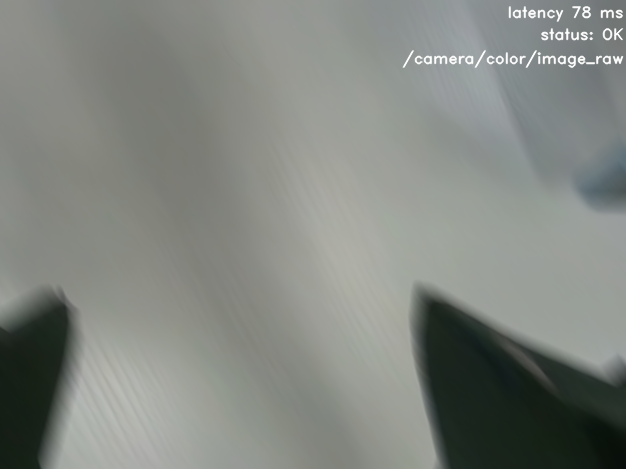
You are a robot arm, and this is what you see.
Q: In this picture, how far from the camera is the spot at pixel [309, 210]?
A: Roughly 13 in from the viewpoint.
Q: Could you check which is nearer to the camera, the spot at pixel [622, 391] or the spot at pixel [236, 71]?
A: Closer: the spot at pixel [622, 391]
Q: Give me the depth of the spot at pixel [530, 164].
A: Looks like 15 in.
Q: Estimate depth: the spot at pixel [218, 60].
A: I'd estimate 12 in.
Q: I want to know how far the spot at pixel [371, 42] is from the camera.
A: It's 14 in away.
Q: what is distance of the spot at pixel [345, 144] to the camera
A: It's roughly 14 in from the lens.
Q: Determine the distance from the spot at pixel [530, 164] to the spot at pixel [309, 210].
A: They're about 6 in apart.
